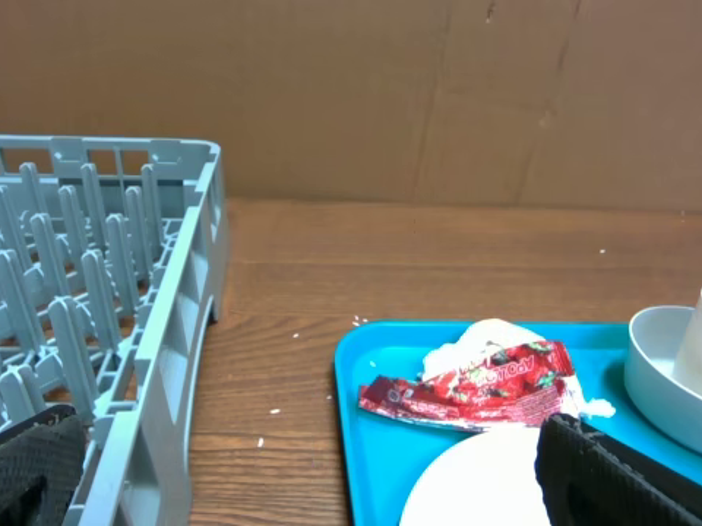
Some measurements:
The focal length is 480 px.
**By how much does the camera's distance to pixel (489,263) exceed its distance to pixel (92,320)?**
Around 0.196 m deeper.

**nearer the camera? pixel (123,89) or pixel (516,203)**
The nearer one is pixel (123,89).

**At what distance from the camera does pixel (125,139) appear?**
About 0.447 m from the camera.

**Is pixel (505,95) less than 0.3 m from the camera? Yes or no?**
no

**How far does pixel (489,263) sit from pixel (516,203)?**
Somewhere around 0.185 m.

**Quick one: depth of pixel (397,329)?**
It's about 0.371 m away.

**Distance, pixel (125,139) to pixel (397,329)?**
Roughly 0.317 m in a straight line.

